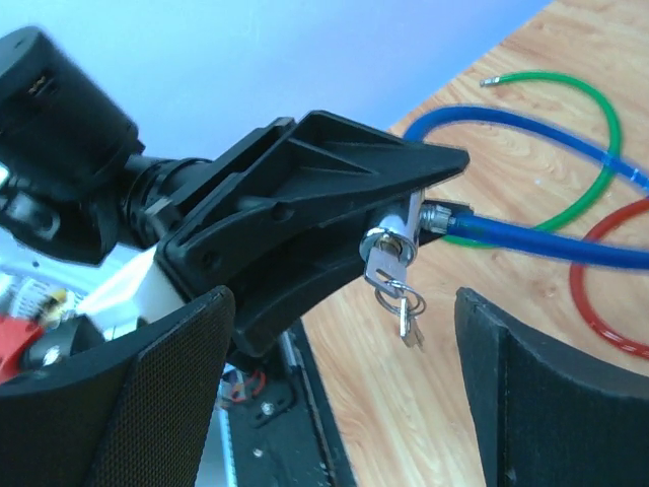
- Could you figure out which of pixel (429,54) and pixel (563,282) is farther away?
a) pixel (563,282) b) pixel (429,54)
- b)
- between pixel (151,239) and pixel (215,358) which is further from camera
a) pixel (151,239) b) pixel (215,358)
- a)
- nearer the camera? pixel (317,237) or pixel (597,60)
a) pixel (597,60) b) pixel (317,237)
- b)
- Say how far pixel (563,282) is from pixel (429,54).
a) 25.1 cm b) 46.9 cm c) 87.6 cm d) 13.4 cm
- b)
- How far is pixel (70,333) from me, looking through this camera?
a) 22.5 cm b) 32.1 cm c) 11.1 cm d) 15.8 cm
- d)
